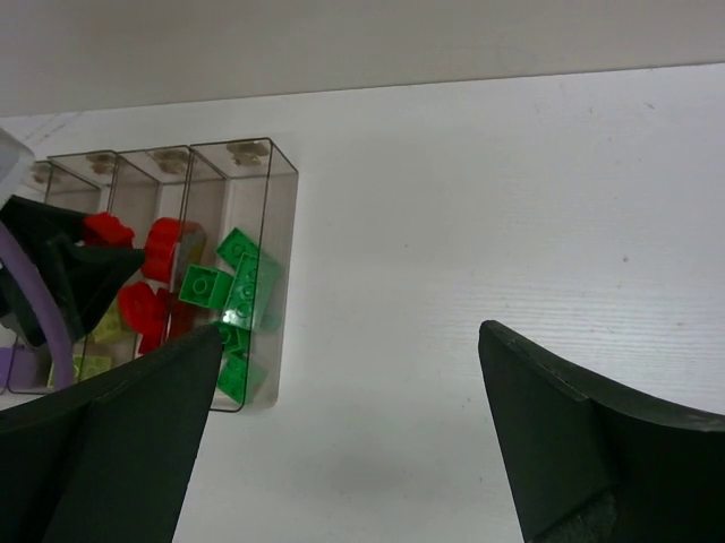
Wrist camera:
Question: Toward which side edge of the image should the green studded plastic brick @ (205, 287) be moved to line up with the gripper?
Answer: right

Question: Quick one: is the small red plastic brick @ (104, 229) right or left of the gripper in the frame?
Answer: left

